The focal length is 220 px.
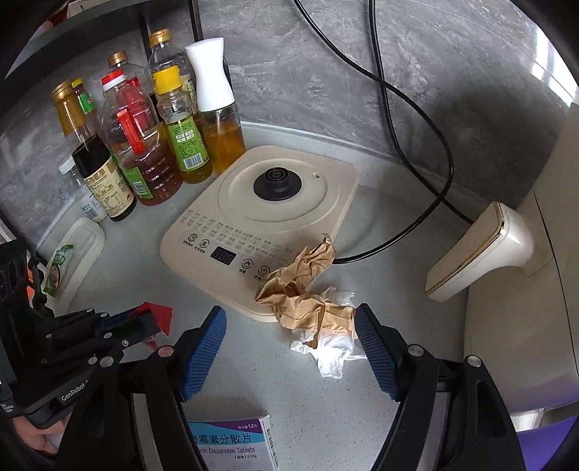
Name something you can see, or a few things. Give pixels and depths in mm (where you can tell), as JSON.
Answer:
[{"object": "white tissue", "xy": [329, 348], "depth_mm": 160}, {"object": "black cable", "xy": [416, 109]}, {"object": "crumpled brown paper", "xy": [304, 290], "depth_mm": 162}, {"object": "cream air fryer", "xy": [525, 254]}]

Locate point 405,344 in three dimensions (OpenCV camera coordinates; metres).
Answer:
(0.046, 0.038, 0.074)

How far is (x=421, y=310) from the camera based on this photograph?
0.187m

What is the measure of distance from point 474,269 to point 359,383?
0.129 metres

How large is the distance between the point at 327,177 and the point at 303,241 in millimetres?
101

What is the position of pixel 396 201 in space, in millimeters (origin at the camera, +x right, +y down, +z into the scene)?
(142, -63, 268)

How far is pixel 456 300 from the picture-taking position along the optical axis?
0.611 feet

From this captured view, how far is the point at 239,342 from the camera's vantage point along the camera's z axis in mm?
184

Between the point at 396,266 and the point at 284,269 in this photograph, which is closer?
the point at 284,269

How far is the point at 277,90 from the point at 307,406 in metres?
0.363

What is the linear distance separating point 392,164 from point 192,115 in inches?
10.74

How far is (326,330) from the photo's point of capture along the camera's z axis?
16.5 centimetres

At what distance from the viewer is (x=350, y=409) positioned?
14.4 cm

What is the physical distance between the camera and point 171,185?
0.963 feet

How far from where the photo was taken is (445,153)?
0.200 metres

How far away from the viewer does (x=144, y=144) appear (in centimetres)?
22.3

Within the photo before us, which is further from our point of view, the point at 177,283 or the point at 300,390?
the point at 177,283

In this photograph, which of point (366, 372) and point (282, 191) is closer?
point (366, 372)
